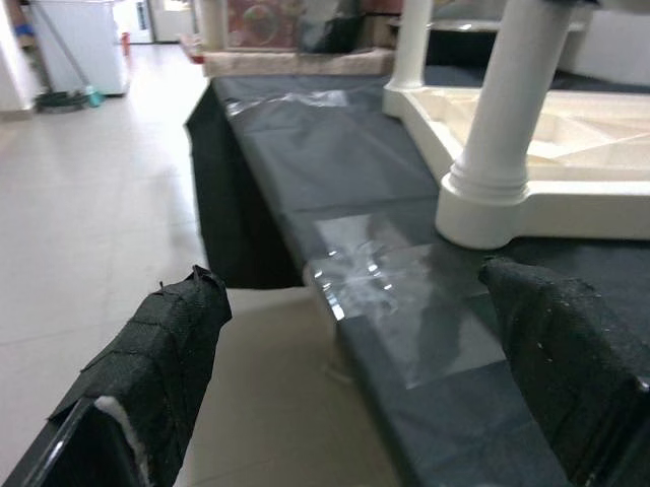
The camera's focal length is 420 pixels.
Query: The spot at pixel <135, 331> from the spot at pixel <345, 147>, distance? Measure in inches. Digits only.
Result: 15.5
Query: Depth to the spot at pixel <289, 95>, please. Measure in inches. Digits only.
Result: 24.6
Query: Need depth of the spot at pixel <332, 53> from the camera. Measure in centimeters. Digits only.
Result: 116.3
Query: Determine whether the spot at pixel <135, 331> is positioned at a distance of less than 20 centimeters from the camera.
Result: Yep
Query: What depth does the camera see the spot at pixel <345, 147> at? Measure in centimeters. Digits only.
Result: 44.5
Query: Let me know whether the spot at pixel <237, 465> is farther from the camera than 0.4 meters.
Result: Yep
